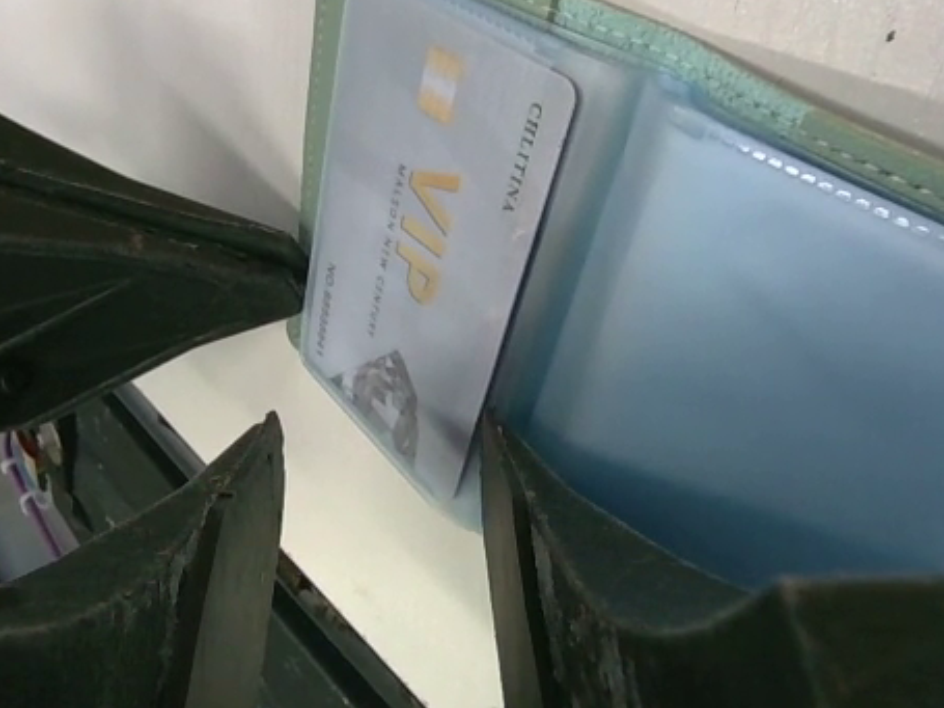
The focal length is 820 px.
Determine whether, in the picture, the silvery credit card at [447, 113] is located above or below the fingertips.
The silvery credit card at [447, 113] appears above the fingertips in the picture.
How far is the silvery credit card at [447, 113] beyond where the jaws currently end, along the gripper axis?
33 mm or so.
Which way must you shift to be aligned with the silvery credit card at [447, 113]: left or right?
My answer: right.
